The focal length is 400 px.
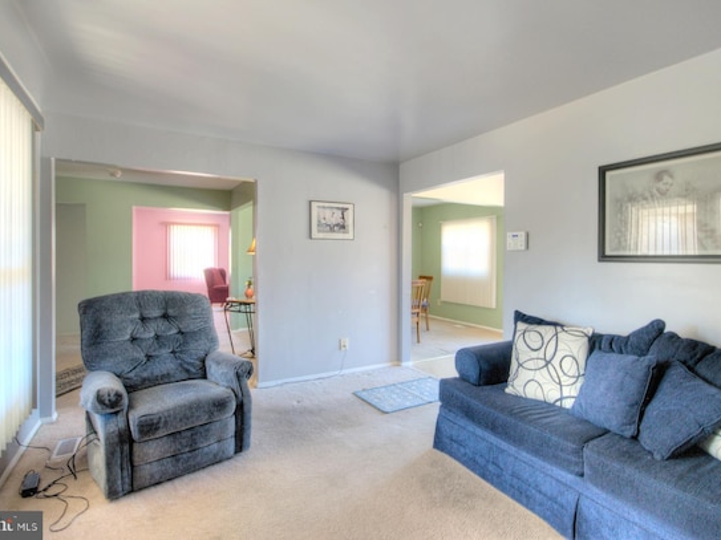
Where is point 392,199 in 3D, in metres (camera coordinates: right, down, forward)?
(0.38, -0.81, 4.59)

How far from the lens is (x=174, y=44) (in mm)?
2101

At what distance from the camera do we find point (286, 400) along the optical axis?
3.57 meters

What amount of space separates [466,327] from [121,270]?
18.8ft

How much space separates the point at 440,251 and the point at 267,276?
15.3ft

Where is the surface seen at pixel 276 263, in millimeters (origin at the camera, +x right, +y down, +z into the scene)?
(-816, -65, 3980)

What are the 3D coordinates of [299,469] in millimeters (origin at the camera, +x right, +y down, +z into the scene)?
(-358, 1187, 2396)

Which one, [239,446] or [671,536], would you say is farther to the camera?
[239,446]

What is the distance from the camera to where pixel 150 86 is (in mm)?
2635

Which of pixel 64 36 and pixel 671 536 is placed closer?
pixel 671 536

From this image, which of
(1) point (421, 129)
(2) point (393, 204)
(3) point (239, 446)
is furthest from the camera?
(2) point (393, 204)

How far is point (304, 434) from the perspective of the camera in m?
2.86

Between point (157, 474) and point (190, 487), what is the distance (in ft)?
0.64

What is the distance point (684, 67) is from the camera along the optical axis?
2106 mm

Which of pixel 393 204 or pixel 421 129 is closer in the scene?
pixel 421 129

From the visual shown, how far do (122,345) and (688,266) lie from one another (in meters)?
3.38

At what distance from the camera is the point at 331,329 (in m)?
4.27

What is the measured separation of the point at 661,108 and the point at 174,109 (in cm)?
322

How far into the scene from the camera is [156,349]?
107 inches

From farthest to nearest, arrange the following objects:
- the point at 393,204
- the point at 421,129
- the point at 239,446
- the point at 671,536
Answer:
the point at 393,204 → the point at 421,129 → the point at 239,446 → the point at 671,536

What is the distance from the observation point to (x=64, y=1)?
1.80 meters

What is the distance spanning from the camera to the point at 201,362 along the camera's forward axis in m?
2.82

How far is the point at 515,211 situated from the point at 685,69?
4.32 feet
